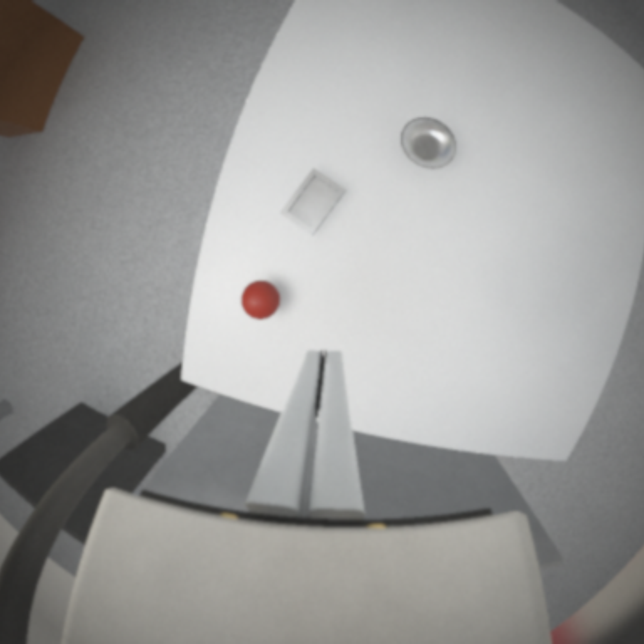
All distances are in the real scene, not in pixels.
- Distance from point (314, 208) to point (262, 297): 5.8 inches
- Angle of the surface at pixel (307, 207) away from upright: 89 deg
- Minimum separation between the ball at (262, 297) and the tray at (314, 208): 3.5 inches
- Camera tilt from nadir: 13 deg
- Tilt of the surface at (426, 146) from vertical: 90 deg
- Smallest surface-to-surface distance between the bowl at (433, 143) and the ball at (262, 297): 10.5 inches
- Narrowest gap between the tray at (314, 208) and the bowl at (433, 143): 4.0 inches
